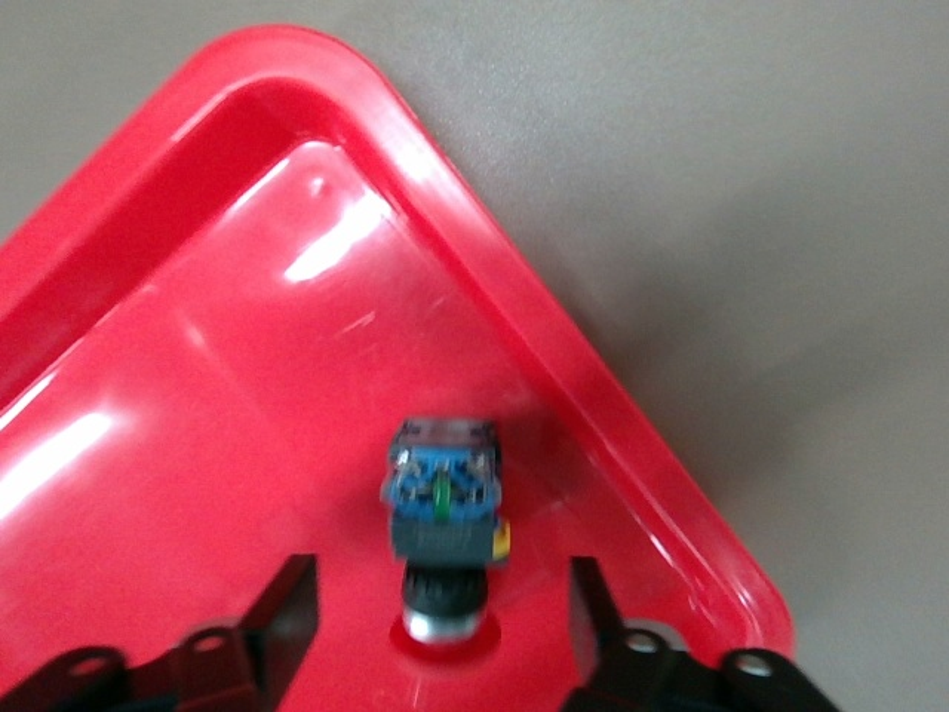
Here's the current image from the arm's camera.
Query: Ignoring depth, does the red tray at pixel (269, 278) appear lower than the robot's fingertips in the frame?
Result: No.
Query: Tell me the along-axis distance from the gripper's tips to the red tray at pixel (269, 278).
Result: 3.4 centimeters forward.
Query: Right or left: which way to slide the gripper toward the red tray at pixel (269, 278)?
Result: Left, no doubt.
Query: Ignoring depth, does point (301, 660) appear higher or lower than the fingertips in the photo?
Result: Point (301, 660) is lower in the photo.
